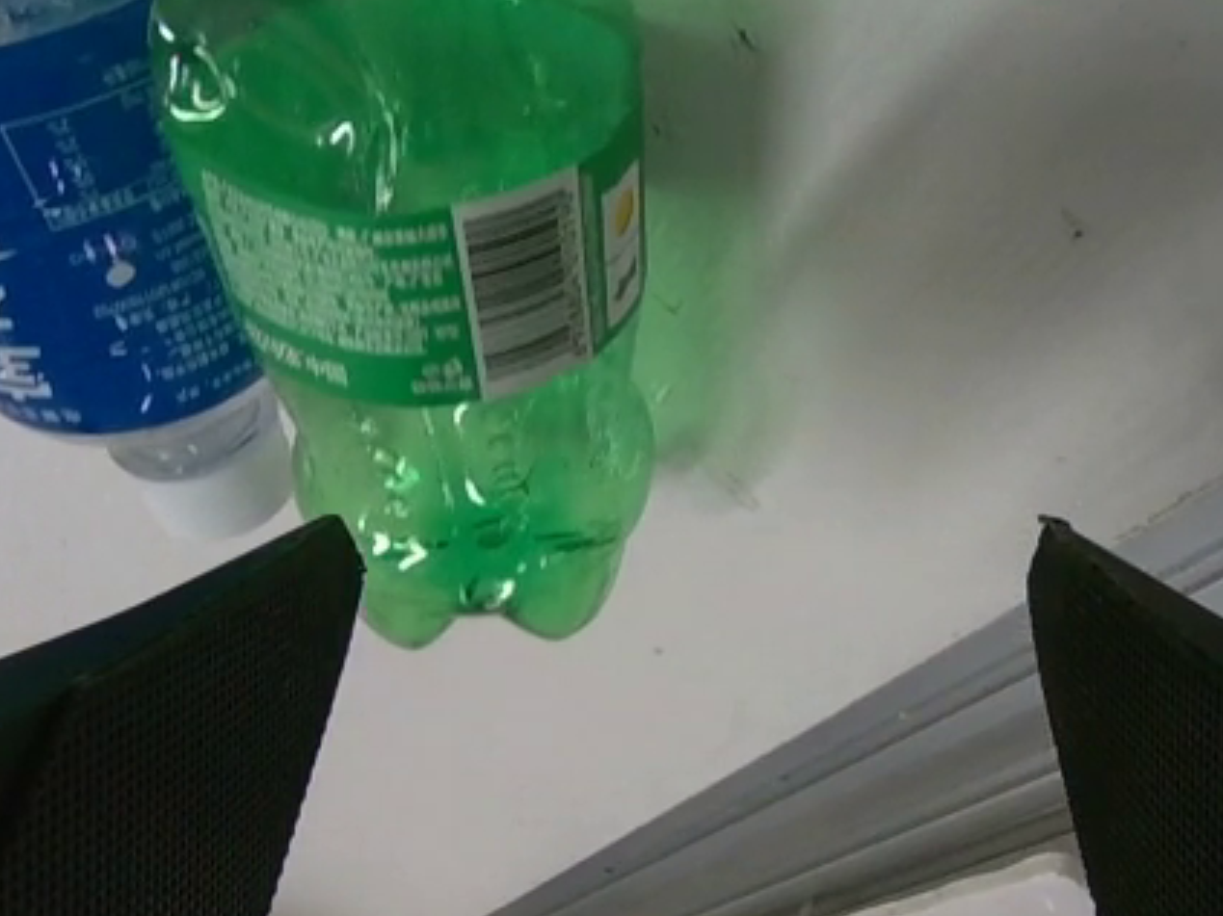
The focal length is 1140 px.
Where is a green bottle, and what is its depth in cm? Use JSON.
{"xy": [400, 44], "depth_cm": 13.5}
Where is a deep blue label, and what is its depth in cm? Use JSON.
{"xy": [7, 180], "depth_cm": 15.5}
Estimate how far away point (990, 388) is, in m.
0.19
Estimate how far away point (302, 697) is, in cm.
13.4
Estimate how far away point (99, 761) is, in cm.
9.2
